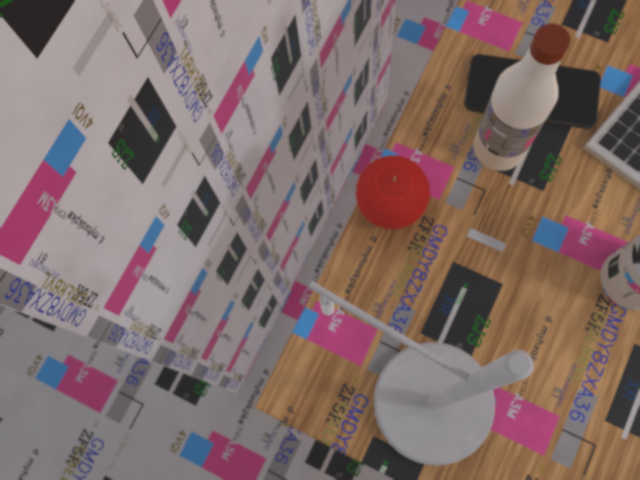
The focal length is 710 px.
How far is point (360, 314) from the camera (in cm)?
46.4
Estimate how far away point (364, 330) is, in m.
0.774
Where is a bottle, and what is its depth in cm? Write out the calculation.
Position in the image: (521, 101)
Edge pixels: (497, 81), (549, 111)
Size in the image = sqrt((549 - 497)^2 + (111 - 81)^2) = 60 px
True size: about 5.7 cm
Depth = focal length * true size / size in the image = 710 * 5.7 / 60 = 67.5 cm
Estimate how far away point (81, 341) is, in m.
1.605
